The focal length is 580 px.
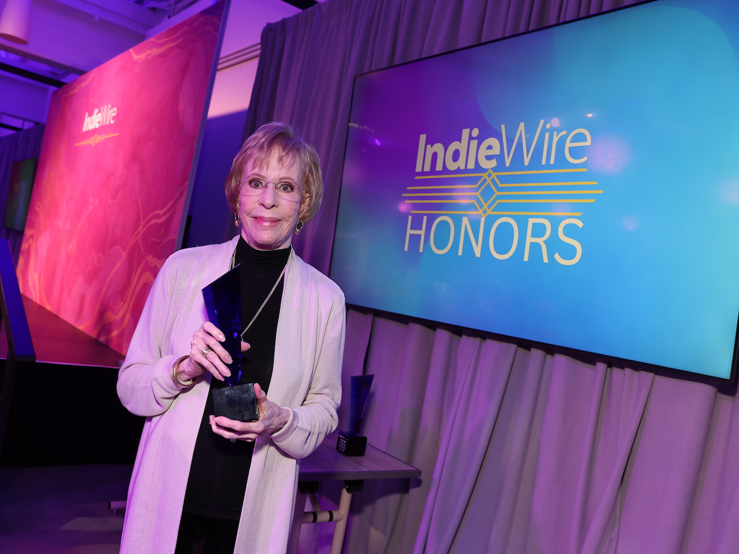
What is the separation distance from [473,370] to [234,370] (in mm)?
1478

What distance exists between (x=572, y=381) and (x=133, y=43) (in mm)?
6990

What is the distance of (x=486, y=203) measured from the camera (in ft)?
7.51

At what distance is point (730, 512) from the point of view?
1.55m

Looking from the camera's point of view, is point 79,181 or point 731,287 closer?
point 731,287

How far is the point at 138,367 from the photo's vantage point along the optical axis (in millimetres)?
1269

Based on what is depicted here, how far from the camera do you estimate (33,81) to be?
996cm

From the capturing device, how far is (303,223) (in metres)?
1.49

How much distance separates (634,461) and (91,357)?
11.7 feet

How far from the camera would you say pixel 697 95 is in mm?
1758

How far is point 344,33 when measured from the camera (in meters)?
3.42

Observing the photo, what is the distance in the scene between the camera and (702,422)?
1668mm

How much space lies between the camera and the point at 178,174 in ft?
13.2

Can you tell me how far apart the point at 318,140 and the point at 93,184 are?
3.14 m

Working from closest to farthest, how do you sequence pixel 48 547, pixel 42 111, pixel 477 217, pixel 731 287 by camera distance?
pixel 731 287, pixel 477 217, pixel 48 547, pixel 42 111

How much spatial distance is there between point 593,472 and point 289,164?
1441mm

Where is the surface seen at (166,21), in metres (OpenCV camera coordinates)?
(-2.27, -2.88, 6.58)

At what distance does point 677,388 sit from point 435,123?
1473 millimetres

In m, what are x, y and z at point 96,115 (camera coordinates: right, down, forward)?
(-2.74, -1.63, 5.89)

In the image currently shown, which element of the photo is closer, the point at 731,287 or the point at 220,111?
the point at 731,287

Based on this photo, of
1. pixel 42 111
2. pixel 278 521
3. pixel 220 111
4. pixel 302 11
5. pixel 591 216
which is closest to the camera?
pixel 278 521

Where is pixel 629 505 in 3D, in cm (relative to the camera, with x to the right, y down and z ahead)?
(81, 71, 178)

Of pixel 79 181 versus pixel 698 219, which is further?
pixel 79 181
